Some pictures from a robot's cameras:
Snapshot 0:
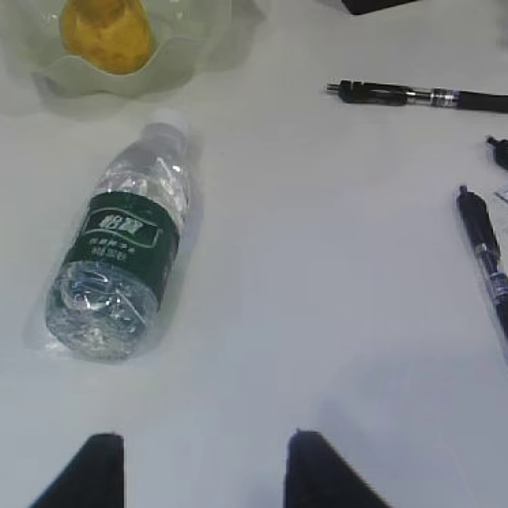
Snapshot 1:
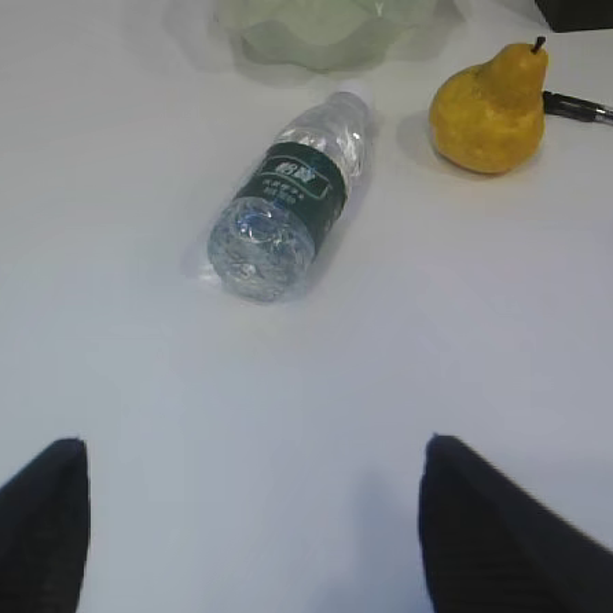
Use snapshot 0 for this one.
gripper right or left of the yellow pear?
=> right
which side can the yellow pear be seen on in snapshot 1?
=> right
